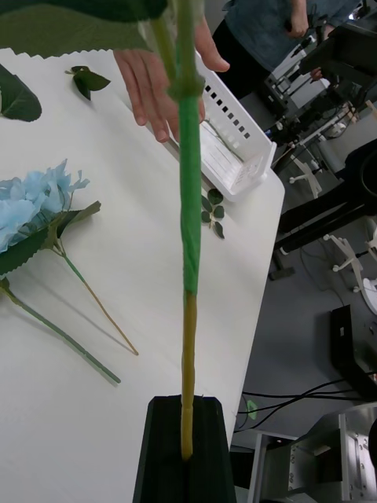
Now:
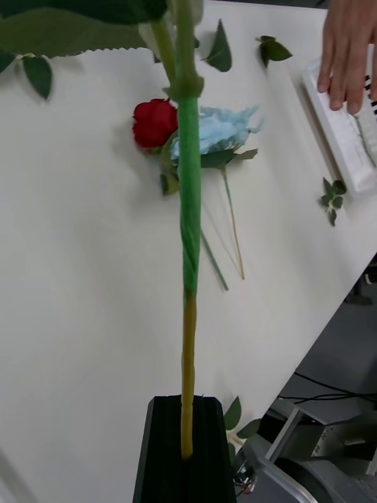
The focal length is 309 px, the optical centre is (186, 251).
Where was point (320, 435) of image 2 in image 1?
[289, 459]
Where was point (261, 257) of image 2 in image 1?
[152, 315]
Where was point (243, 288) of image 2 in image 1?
[140, 366]
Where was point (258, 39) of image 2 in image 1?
[69, 72]
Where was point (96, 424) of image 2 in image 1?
out of view
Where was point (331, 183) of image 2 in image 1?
[205, 196]
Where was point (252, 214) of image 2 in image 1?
[124, 272]
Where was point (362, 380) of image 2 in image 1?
[313, 344]
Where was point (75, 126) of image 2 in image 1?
out of view
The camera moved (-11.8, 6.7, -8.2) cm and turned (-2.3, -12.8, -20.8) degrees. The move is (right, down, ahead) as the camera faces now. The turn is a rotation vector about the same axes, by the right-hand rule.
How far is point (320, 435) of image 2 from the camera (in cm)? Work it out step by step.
In image 1: (289, 459)
Lens distortion: small
Corrected for the turn = (289, 459) rotated by (2.3, 12.8, 20.8) degrees = (281, 493)
Shift in y = 493 - 435 = 58 px
Pixels from centre = 493 - 251 = 242 px
Depth = (focal length * move down - pixels from centre * move ahead) / shift = (309 * 6.7 - 242 * (-8.2)) / 58 = (2070.3 - (-1984.4)) / 58 = 4054.7 / 58 = 69.9 cm
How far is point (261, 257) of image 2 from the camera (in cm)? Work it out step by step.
In image 1: (152, 315)
Lens distortion: small
Corrected for the turn = (152, 315) rotated by (2.3, 12.8, 20.8) degrees = (202, 298)
Shift in x = 202 - 261 = -59 px
Pixels from centre = 202 - 186 = 16 px
Depth = (focal length * move right - pixels from centre * move ahead) / shift = (309 * (-11.8) - 16 * (-8.2)) / (-59) = (-3646.2 - (-131.2)) / (-59) = -3515 / (-59) = 59.6 cm
